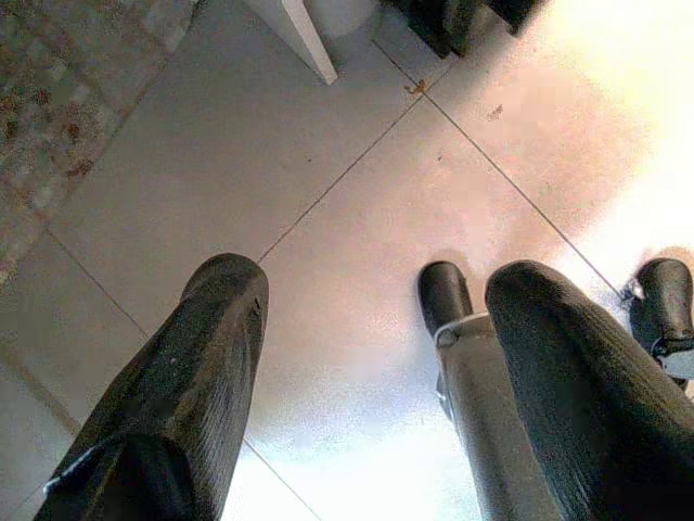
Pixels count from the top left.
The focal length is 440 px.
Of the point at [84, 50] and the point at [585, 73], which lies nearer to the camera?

The point at [585, 73].

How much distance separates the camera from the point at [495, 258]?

621 mm.

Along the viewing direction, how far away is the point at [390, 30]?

616 mm.

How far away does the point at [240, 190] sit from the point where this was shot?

661 mm.

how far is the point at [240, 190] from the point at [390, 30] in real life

313 mm.

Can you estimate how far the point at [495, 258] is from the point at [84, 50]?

698 mm.

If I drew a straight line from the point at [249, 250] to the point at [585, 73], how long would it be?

526 mm.

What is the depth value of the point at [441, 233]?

628 mm.

